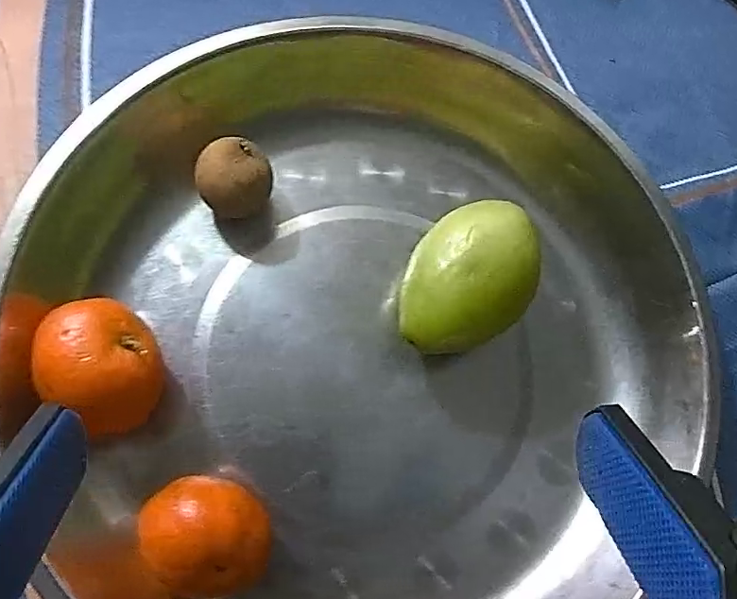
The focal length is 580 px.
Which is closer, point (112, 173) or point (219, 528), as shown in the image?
point (219, 528)

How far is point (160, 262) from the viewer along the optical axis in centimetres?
18.4

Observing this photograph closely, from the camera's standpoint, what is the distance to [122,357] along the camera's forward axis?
0.14 meters

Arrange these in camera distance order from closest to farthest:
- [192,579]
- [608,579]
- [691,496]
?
[691,496]
[192,579]
[608,579]

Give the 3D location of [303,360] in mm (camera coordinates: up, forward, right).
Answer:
(-20, 185, -21)

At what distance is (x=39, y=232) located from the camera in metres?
0.15

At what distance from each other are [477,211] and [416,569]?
0.12m

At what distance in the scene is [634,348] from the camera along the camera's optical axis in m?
0.20

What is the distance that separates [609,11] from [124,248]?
26.3 centimetres

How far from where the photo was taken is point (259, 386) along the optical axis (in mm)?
180

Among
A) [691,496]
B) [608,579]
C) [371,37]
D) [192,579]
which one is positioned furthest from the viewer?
[371,37]

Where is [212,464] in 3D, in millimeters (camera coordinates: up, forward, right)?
(-52, 171, -48)

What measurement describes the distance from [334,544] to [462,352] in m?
0.07

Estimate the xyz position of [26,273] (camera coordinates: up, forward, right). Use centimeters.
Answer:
(0.6, 14.9, -10.0)

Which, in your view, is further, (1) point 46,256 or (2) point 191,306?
(2) point 191,306

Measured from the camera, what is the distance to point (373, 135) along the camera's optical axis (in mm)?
208

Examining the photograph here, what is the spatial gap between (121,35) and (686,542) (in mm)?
243

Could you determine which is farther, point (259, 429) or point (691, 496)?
point (259, 429)

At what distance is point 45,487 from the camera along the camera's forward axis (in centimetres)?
8.8

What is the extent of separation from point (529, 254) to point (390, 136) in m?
0.07

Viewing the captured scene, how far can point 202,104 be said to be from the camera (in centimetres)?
18.1

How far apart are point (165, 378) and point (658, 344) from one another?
0.17m

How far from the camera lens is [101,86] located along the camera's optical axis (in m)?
0.19
